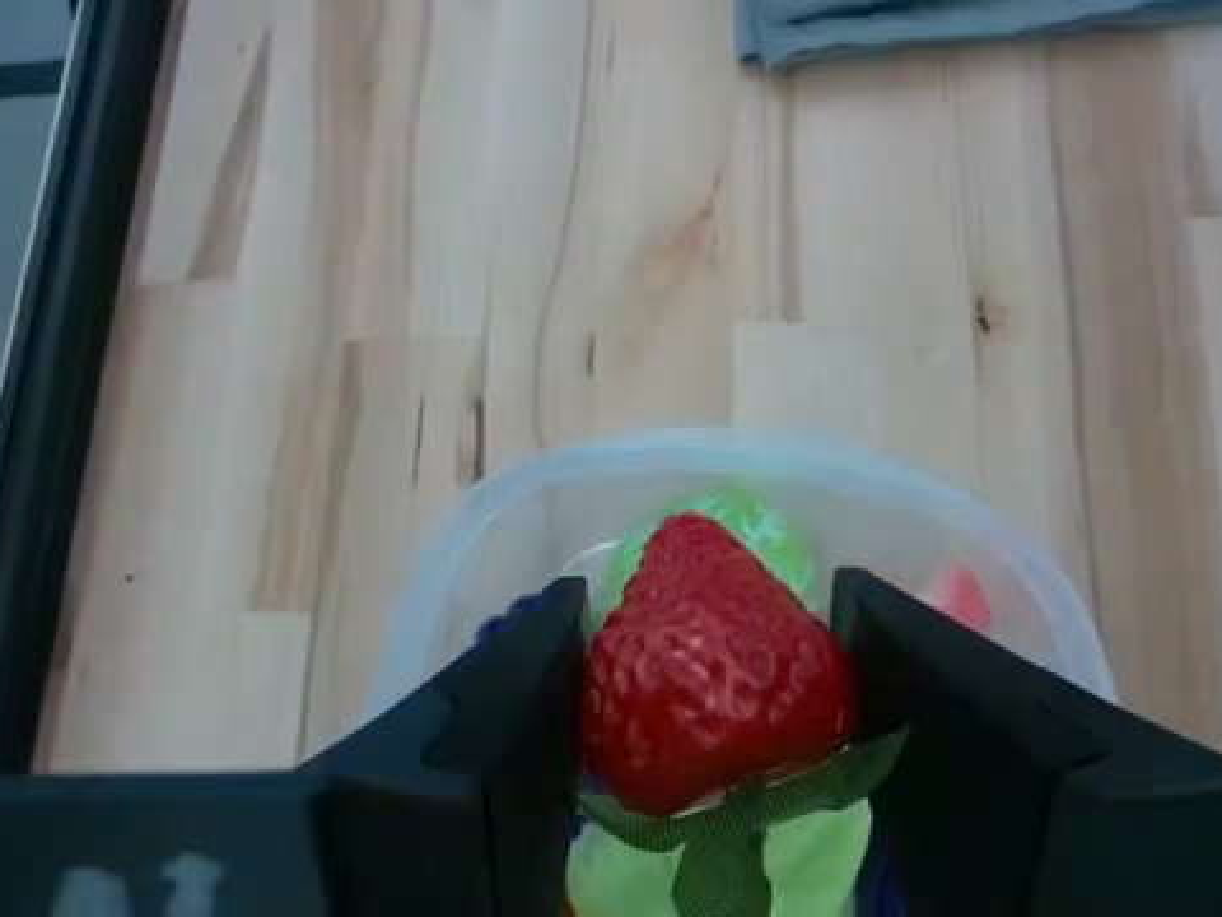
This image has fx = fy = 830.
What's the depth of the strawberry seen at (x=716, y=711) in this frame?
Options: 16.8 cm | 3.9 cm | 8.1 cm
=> 8.1 cm
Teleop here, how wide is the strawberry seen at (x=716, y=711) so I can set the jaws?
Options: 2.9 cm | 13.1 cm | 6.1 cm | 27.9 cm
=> 2.9 cm
